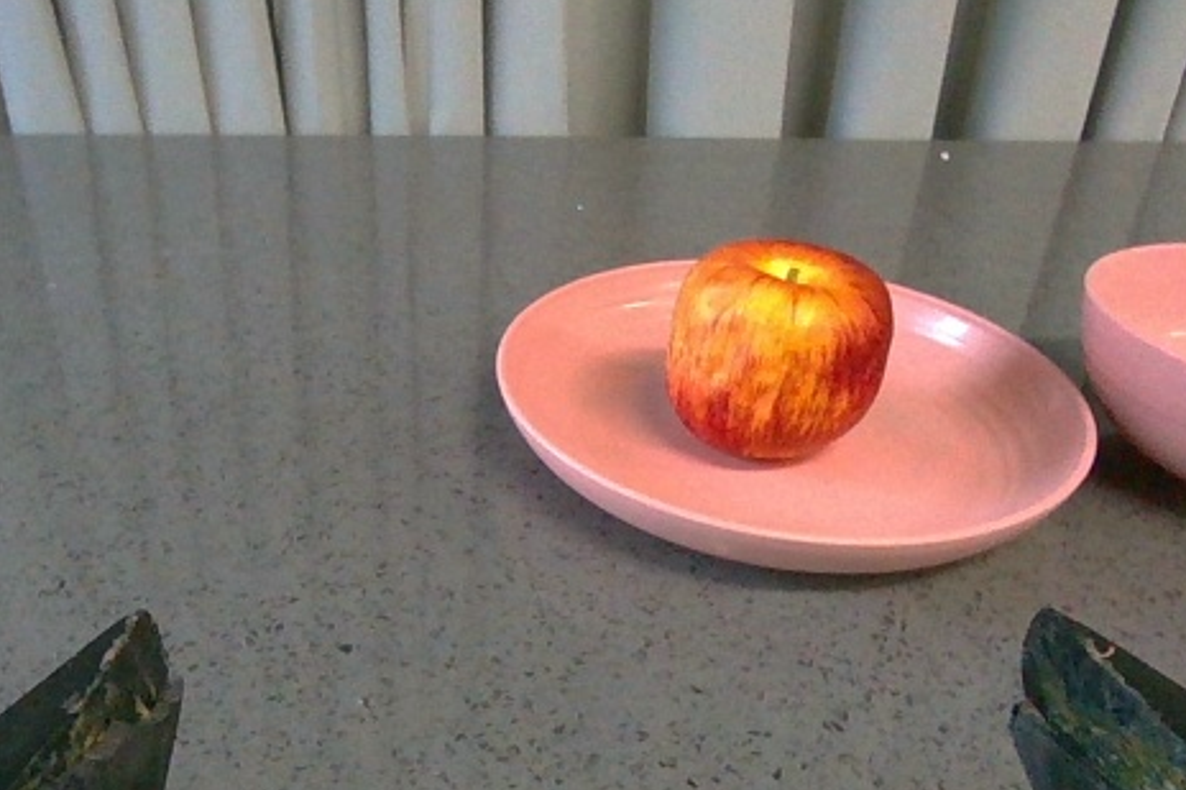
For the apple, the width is 6.6 centimetres.
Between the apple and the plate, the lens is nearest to the apple.
